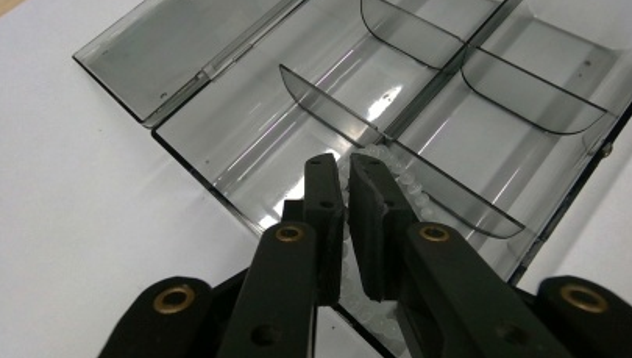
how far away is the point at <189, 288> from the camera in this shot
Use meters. 0.063 m
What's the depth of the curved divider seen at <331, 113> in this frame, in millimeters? 153 mm
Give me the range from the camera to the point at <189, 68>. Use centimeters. 19.4 cm
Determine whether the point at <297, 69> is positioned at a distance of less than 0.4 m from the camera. yes
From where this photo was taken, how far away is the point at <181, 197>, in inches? 6.4 in
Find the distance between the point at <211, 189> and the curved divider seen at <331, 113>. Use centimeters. 6.6 cm
